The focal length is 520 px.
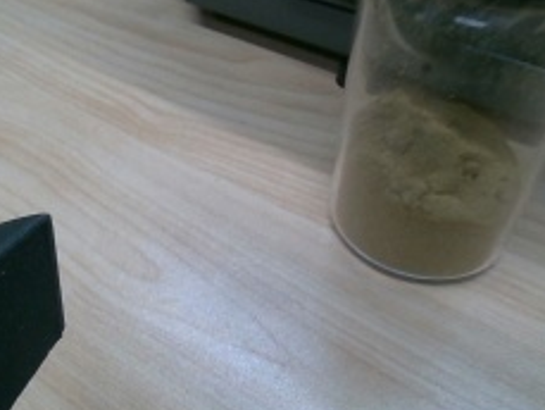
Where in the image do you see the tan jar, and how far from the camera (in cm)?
[450, 137], 16.7 cm

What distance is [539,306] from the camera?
8.33 inches

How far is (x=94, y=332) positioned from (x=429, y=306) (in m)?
0.13

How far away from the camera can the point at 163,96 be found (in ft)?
1.03

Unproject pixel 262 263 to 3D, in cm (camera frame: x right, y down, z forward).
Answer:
(-0.4, 2.4, 21.9)

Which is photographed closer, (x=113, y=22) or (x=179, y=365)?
(x=179, y=365)

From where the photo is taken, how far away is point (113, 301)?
20.0cm

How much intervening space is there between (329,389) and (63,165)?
0.17 metres

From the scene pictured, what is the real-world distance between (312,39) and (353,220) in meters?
0.17

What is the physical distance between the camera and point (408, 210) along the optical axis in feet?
0.63

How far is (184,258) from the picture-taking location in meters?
0.22

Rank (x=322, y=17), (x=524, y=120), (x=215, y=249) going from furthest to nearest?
1. (x=322, y=17)
2. (x=215, y=249)
3. (x=524, y=120)

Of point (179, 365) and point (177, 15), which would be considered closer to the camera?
point (179, 365)

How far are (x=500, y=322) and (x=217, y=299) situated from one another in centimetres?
11.1

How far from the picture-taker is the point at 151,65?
0.34 metres

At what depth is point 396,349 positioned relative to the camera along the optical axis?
0.19m

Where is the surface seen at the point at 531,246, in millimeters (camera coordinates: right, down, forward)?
(117, 19, 236)

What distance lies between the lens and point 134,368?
17.9cm
